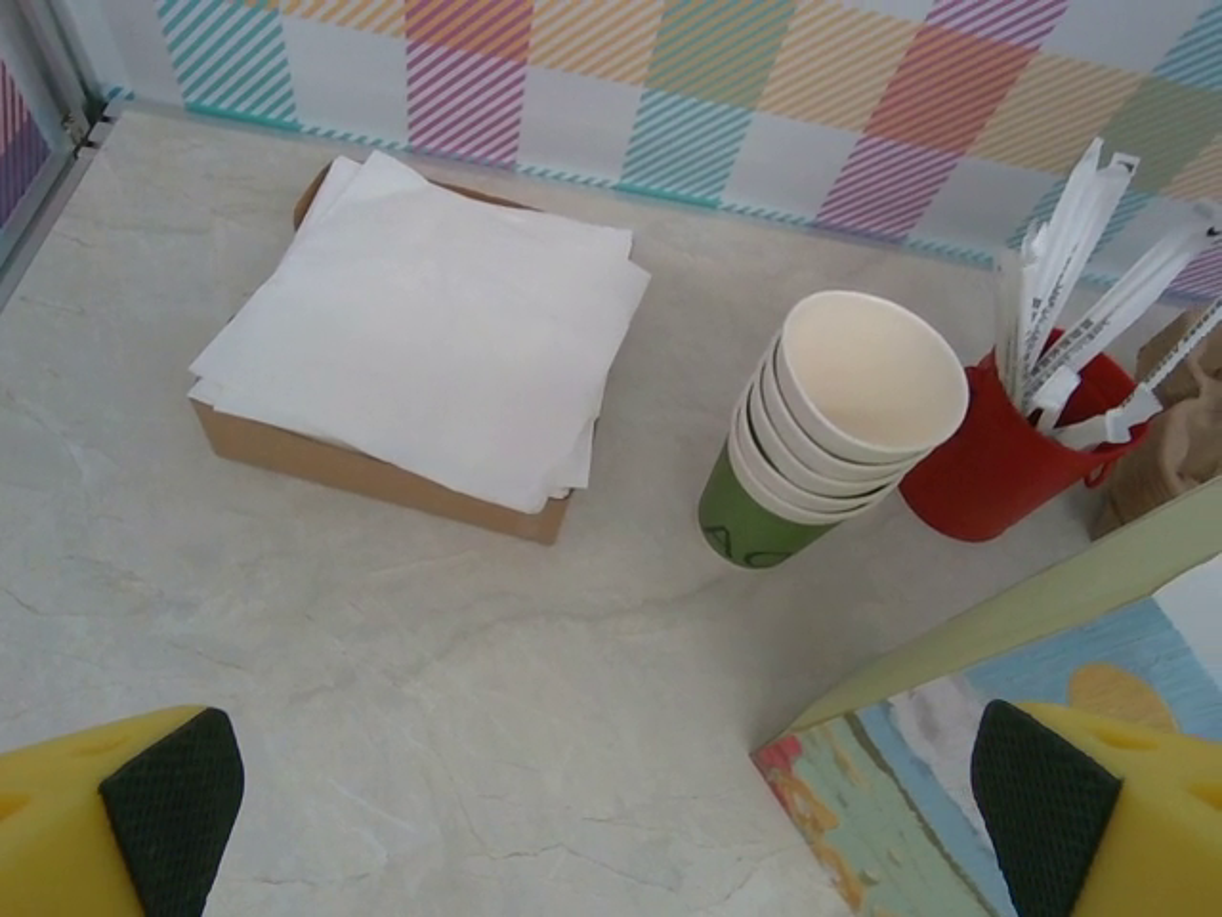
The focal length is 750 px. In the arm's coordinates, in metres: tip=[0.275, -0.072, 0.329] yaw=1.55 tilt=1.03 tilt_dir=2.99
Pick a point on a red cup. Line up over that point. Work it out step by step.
Red cup: pixel (999, 469)
Where the gripper would land: (464, 883)
Offset right in the image: about 0.288 m
Offset up in the image: about 0.210 m
Image right, in the arm's axes = (cos(yaw), sin(yaw)) = (cos(1.55), sin(1.55)) = (0.021, 1.000)
Image up, in the arm's axes = (-sin(yaw), cos(yaw)) = (-1.000, 0.021)
Move = offset right * image right + offset up * image up = 0.288 * (0.021, 1.000) + 0.210 * (-1.000, 0.021) = (-0.204, 0.292) m
New position = tip + move = (0.275, -0.072) + (-0.204, 0.292) = (0.071, 0.220) m
Distance to move = sqrt((-0.204)^2 + 0.292^2) = 0.356 m
Lined up before the move (within 0.02 m)? 0.356 >= 0.02, so no
